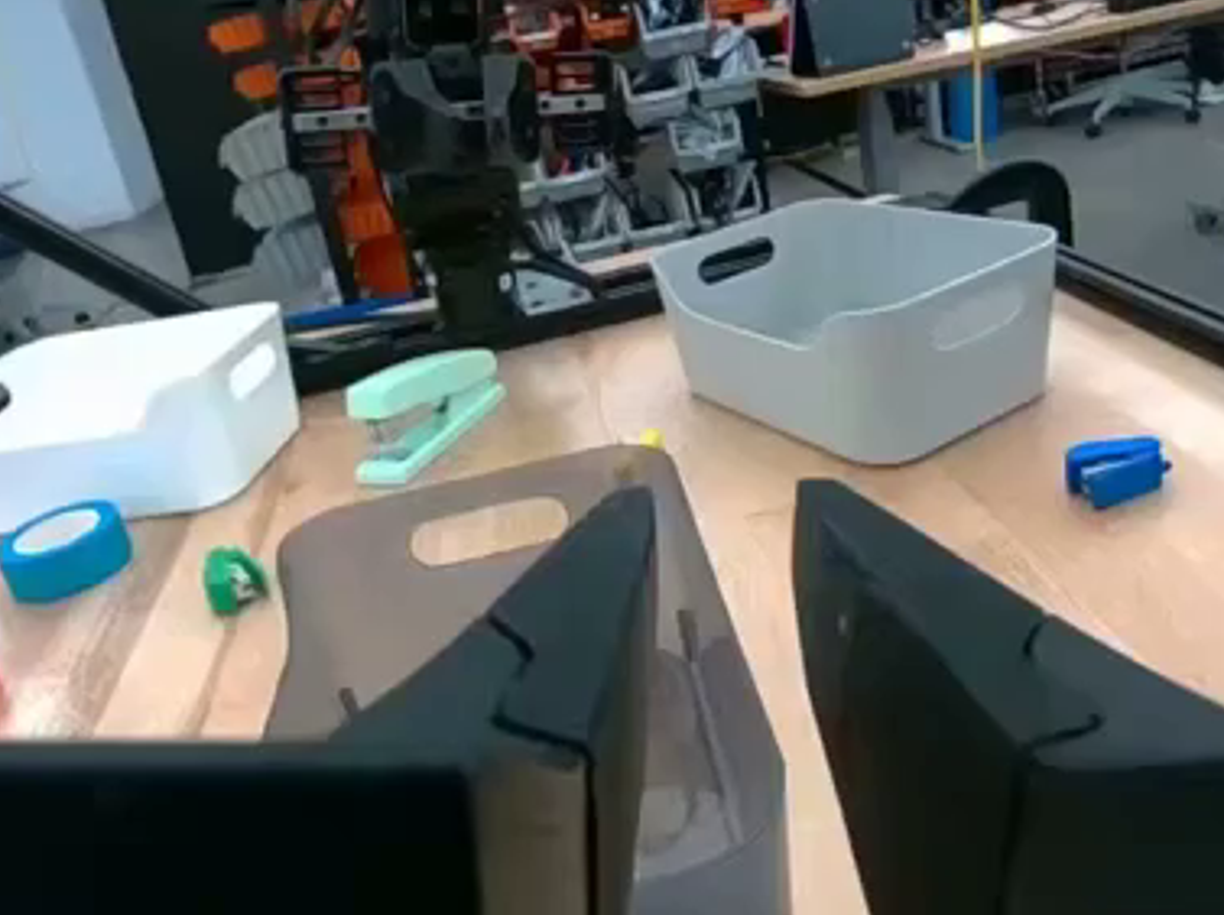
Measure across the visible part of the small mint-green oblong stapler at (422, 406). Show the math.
Real span ≈ 5.6 cm
Opposite edges: (407, 361), (438, 453)
Span in the image = √((438 − 407)² + (453 − 361)²) = 97 px
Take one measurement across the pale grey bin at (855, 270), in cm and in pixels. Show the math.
Real span ≈ 19.7 cm
Opposite edges: (669, 318), (1047, 347)
Span in the image = √((1047 − 669)² + (347 − 318)²) = 379 px
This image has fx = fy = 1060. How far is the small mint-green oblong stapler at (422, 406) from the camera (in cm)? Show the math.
Depth = focal length × real span / span in the image = 1060 × 5.6 / 97 = 61.2 cm
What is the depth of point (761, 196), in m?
2.409
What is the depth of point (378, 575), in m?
0.375
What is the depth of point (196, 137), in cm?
424.7
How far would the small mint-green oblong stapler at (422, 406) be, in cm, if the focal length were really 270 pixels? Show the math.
Depth = focal length × real span / span in the image = 270 × 5.6 / 97 = 15.6 cm
